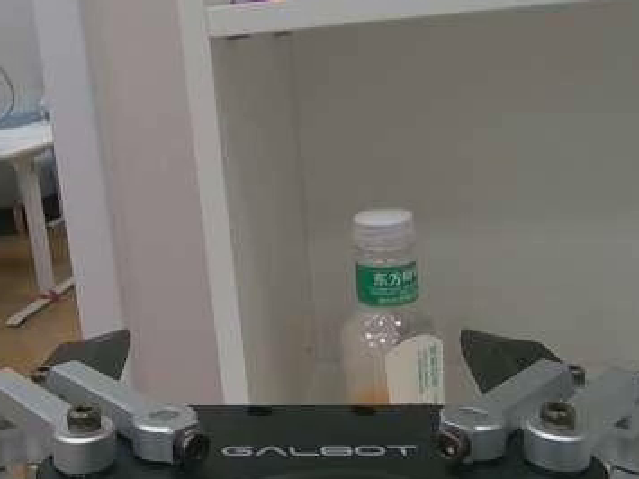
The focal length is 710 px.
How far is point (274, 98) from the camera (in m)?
0.589
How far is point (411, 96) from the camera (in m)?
0.645
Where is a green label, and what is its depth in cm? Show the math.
Location: (384, 287)
Edges: (357, 285), (416, 284)
Apparent span = sqrt((416 - 357)**2 + (285 - 284)**2) = 59 px
Real span ~ 3.8 cm
Depth = focal length * real span / apparent span = 710 * 3.8 / 59 = 45.7 cm
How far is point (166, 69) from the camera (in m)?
0.705
